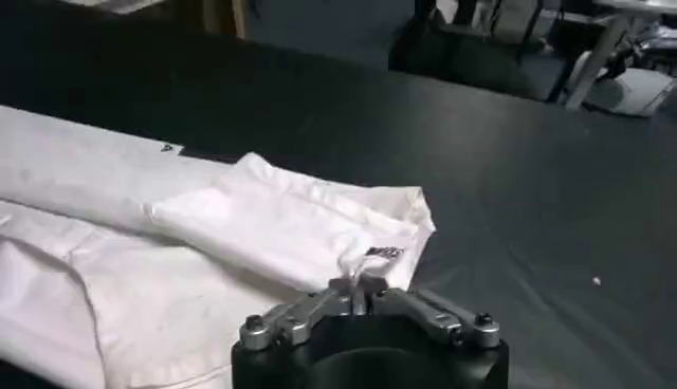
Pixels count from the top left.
Going by depth from the camera, is the point at <244, 273> the nearer one relative to the point at <444, 163>? yes
Going by depth from the camera, is the point at <337, 259> the nearer one relative to the point at <242, 142>? yes
Going by depth from the camera, is the point at <52, 352> the nearer one relative to the point at <488, 80>? yes
Going by depth from the camera, is the point at <547, 211> the nearer one relative to the T-shirt at <275, 228>? no
What's the straight distance from the point at <244, 273> over to the T-shirt at <275, 228>? 3.9 centimetres
